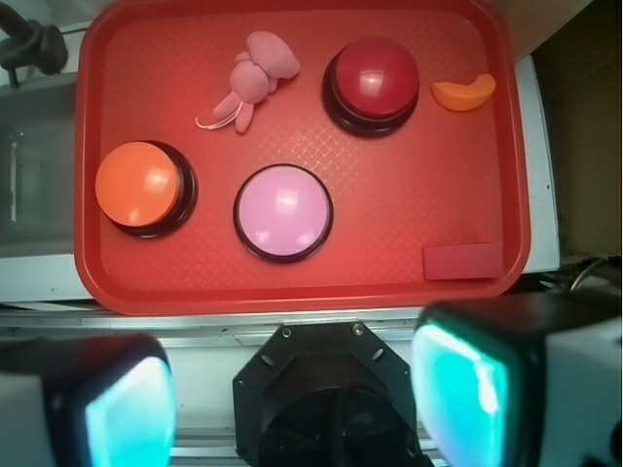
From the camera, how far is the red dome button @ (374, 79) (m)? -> 0.264 metres
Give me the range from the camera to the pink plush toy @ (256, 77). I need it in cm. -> 27.0 centimetres
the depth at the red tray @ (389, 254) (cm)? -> 29.2 centimetres
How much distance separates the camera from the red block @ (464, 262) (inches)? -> 11.2 inches
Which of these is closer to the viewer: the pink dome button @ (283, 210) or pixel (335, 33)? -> The pink dome button @ (283, 210)
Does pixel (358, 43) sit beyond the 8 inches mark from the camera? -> Yes
